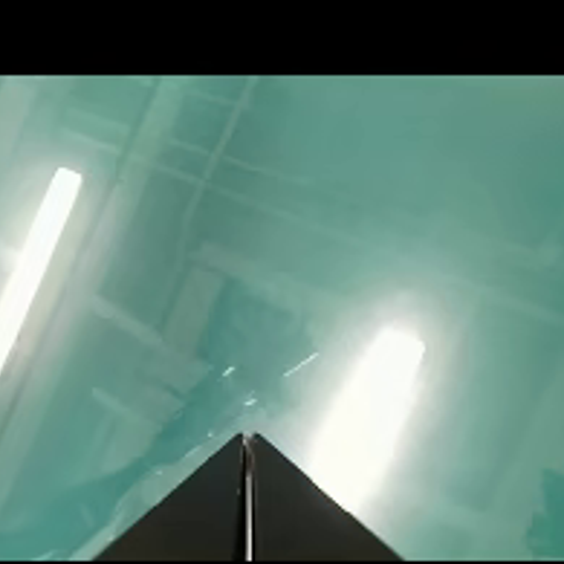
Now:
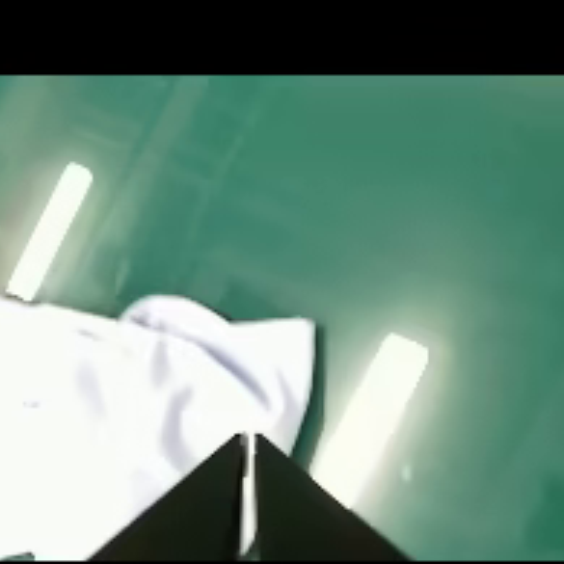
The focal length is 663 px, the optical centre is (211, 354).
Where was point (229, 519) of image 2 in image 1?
on the gripper
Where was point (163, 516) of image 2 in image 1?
on the gripper
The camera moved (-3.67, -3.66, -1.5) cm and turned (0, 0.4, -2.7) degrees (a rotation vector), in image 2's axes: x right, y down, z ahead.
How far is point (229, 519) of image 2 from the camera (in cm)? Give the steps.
In image 1: it moves with the camera, so can't triangulate
Depth by eye ≈ 11.8 cm
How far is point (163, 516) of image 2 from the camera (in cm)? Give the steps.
In image 1: it moves with the camera, so can't triangulate
Depth by eye ≈ 12.0 cm
